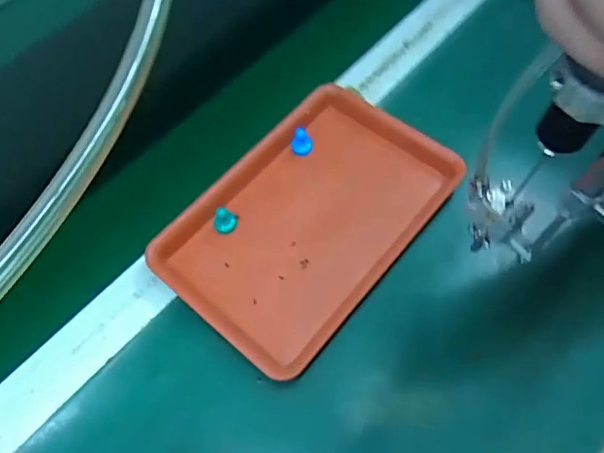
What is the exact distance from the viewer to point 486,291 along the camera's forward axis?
1.255 feet

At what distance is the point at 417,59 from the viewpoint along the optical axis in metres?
0.487

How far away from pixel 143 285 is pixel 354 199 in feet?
0.616

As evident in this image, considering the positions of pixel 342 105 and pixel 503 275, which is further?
pixel 342 105

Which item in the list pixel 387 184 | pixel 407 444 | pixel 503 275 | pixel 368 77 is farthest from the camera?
pixel 368 77

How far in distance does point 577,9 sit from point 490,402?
27.9cm

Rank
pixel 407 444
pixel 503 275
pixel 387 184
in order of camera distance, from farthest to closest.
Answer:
pixel 387 184
pixel 503 275
pixel 407 444

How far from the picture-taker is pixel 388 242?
0.400 m

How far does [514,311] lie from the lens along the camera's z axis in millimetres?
382

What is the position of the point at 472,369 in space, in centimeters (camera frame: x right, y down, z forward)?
(12.7, 10.7, 36.2)

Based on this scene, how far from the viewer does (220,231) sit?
40.4 cm

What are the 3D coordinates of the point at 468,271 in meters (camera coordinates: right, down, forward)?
(0.132, 0.036, 0.384)

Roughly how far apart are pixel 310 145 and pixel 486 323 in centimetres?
21.2

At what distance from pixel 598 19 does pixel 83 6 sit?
20.36 inches

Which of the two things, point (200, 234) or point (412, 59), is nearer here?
point (200, 234)

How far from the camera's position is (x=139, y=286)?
390mm

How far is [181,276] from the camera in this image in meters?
0.383

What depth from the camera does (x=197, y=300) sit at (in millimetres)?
370

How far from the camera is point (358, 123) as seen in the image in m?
0.447

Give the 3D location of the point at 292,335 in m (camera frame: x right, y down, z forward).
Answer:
(-0.007, 0.084, 0.373)

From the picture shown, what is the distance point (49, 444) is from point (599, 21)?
1.294ft

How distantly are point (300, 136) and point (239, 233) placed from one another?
103 mm
